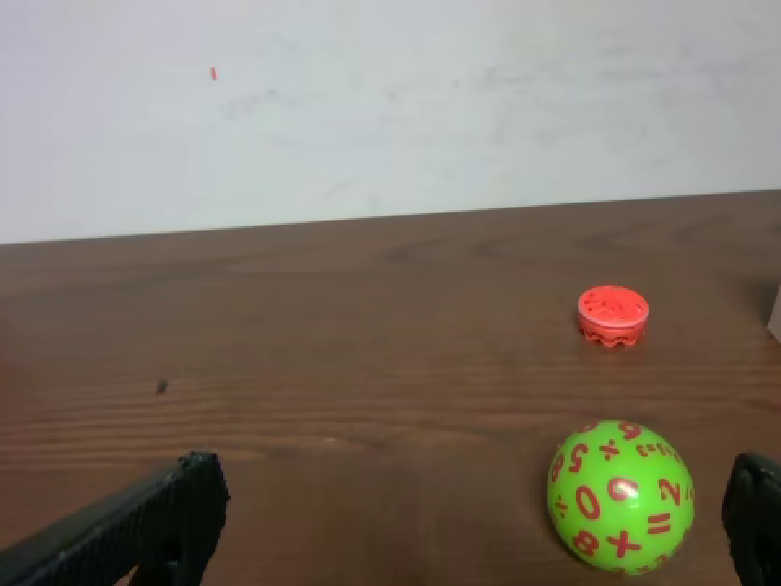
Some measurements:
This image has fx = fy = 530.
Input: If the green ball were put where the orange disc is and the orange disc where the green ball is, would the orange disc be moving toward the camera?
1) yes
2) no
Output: 1) yes
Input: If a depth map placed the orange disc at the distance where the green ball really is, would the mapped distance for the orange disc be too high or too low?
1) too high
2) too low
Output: 2) too low
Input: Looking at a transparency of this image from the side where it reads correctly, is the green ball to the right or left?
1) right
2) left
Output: 1) right
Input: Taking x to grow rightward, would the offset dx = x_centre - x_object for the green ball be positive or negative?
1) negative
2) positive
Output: 1) negative
